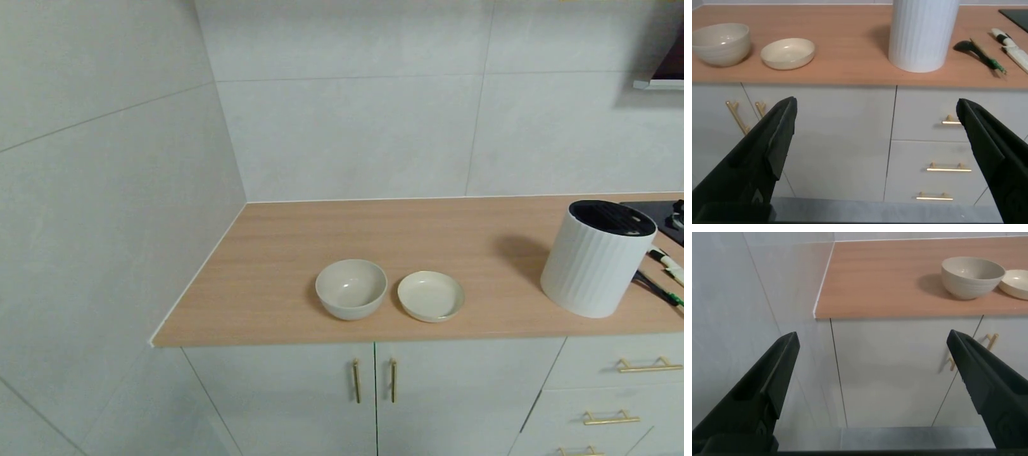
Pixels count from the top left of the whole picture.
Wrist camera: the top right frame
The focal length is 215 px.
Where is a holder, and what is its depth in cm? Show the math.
Location: (923, 28)
Opposite edges: (890, 28), (952, 33)
Size in pixels = sqrt((952 - 890)^2 + (33 - 28)^2) = 62 px
Physical size ≈ 13.2 cm
Distance = focal length * physical size / size in pixels = 215 * 13.2 / 62 = 45.8 cm
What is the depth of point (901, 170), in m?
0.773
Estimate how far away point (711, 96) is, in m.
0.551
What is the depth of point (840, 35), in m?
0.645
